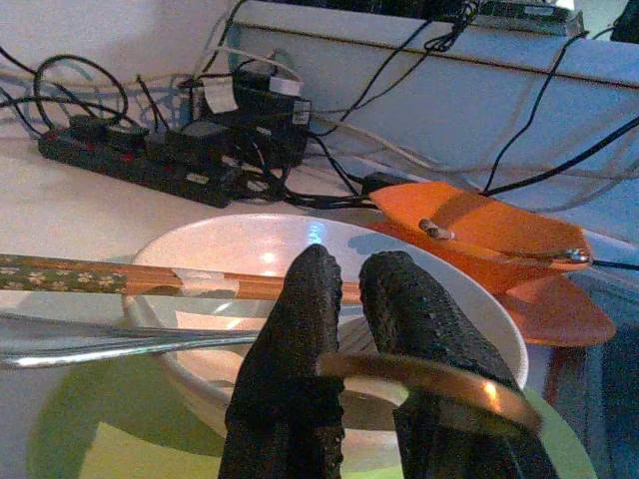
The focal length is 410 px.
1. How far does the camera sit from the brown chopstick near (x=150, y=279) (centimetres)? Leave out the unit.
14.9
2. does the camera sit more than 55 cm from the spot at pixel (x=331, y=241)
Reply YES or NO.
NO
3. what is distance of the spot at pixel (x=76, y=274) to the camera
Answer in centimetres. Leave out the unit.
13.7
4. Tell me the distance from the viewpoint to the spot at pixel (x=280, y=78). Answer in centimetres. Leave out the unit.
59.8
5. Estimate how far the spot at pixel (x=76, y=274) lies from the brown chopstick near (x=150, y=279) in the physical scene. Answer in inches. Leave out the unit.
0.9
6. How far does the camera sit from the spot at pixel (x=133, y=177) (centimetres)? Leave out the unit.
45.7
